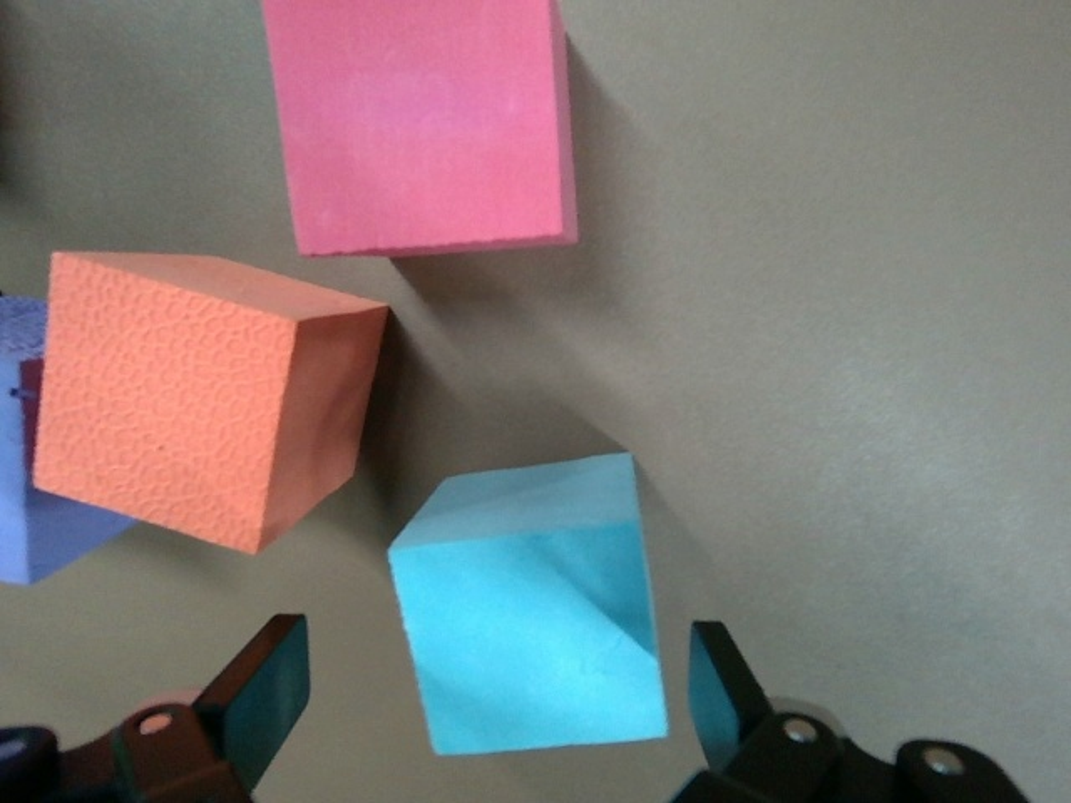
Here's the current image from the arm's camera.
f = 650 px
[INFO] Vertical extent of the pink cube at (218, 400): 64 mm.
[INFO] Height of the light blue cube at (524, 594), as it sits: 61 mm.
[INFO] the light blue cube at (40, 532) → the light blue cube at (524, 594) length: 130 mm.
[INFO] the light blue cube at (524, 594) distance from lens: 154 mm.
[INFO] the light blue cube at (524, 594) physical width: 60 mm.
